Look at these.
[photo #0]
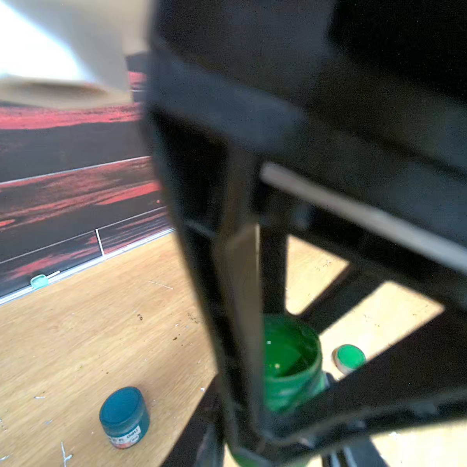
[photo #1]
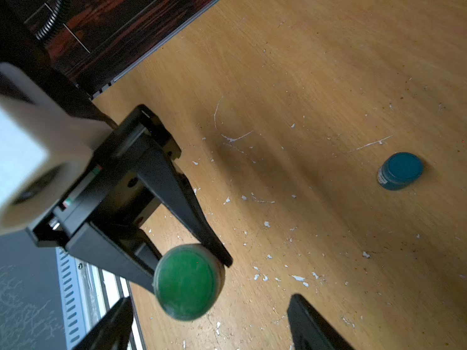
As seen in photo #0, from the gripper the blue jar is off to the left.
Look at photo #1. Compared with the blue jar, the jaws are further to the left in the image.
